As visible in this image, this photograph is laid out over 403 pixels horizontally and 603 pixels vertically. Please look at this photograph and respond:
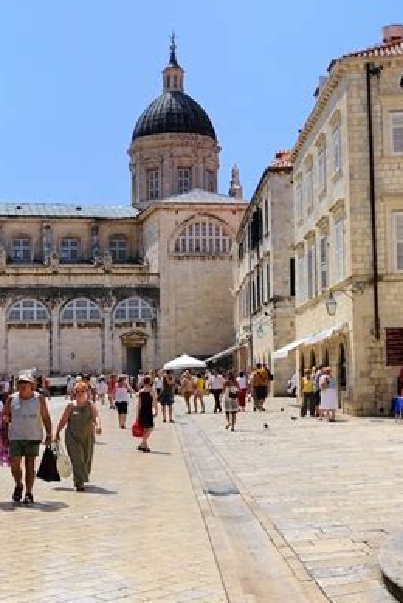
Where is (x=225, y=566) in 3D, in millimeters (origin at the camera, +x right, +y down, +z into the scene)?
(183, 2003, 8392)

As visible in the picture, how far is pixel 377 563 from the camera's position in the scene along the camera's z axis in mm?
8080

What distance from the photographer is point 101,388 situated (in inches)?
2104

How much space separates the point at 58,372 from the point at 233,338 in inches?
515

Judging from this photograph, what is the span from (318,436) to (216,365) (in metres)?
53.8

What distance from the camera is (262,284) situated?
54.8m

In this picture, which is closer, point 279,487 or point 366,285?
point 279,487

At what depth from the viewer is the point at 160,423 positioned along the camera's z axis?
3385 cm

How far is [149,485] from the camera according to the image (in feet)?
48.9

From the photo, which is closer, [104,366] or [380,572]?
[380,572]

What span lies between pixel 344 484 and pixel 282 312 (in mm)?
35792

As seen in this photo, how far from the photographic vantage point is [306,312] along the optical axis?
42275 millimetres

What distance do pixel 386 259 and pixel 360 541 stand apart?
22.8m

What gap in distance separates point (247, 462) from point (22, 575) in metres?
10.2

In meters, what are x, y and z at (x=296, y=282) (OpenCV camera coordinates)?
(3.99, -0.79, 45.25)

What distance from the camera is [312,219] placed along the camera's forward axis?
39.8 m

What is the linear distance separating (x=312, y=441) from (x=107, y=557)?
13.6 meters

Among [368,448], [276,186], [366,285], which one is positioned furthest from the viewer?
[276,186]

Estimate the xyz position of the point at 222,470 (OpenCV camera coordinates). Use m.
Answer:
(0.32, 2.58, 16.85)

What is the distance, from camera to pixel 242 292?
220 ft

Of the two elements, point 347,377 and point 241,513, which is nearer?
point 241,513

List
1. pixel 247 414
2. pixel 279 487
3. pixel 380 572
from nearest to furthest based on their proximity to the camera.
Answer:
pixel 380 572
pixel 279 487
pixel 247 414

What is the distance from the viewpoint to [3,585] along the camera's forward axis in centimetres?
772
